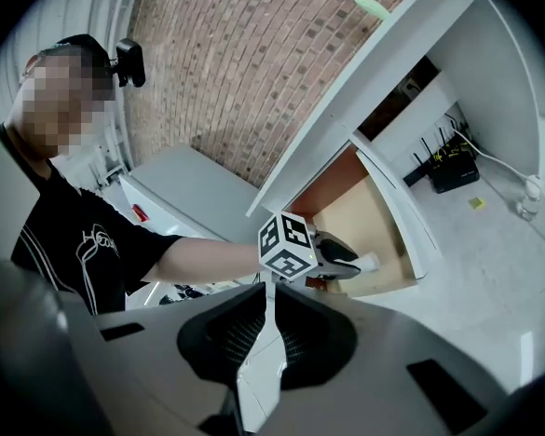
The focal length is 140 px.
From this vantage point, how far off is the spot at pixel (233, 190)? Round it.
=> 39 in.
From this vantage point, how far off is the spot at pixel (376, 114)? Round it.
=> 22 in.
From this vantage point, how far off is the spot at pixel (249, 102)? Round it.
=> 28 in.
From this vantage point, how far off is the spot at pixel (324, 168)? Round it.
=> 13 in.
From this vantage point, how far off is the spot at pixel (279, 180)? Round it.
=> 15 in.
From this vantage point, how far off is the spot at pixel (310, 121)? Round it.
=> 8 in.
